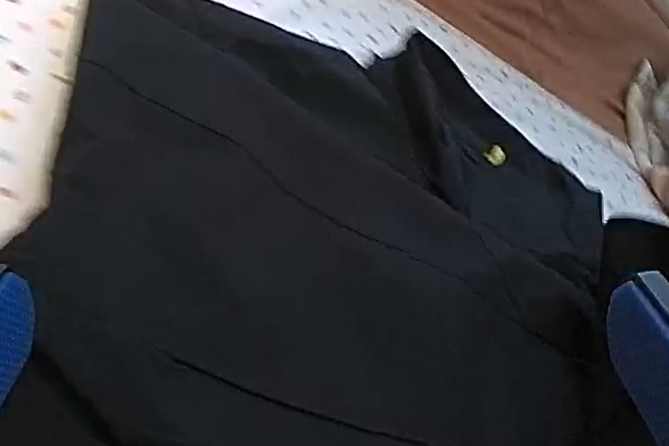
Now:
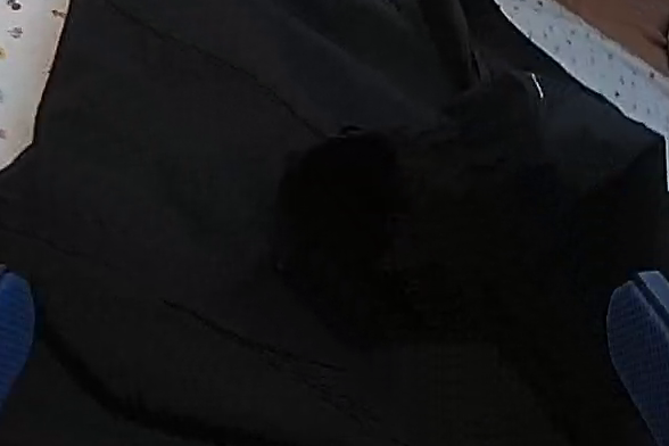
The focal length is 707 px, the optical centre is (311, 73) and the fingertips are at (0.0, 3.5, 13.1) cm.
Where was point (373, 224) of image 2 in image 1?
[350, 283]
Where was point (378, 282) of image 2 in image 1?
[357, 331]
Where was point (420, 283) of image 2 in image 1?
[397, 331]
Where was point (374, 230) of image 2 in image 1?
[350, 288]
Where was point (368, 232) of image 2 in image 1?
[344, 290]
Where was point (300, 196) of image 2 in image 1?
[282, 254]
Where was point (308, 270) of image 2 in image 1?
[291, 321]
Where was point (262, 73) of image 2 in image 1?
[246, 141]
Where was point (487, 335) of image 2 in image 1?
[452, 385]
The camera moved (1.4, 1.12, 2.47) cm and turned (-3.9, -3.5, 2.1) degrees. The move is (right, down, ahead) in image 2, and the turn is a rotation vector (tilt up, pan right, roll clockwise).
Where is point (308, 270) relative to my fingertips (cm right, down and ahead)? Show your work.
Same point in image 1: (291, 321)
Lens distortion: small
Without the rotation = (291, 321) rotated by (3.9, 3.5, -2.1) degrees = (342, 268)
Disparity in x = 342 - 308 = 34 px
Pixels from centre = 342 - 311 = 31 px
Depth = (focal length * move right - pixels from centre * move ahead) / disparity = (707 * 1.4 - 31 * 2.47) / 34 = (989.8 - 76.57) / 34 = 913.23 / 34 = 26.9 cm
Right of the camera ~ -0.1 cm
Down from the camera ~ 7.7 cm
From the fingertips = (right, down, depth) - fingertips = (-0.1, 7.7, 26.9) - (0.0, 3.5, 13.1) = (-0.1, 4.2, 13.8) cm
Between the fingers? no
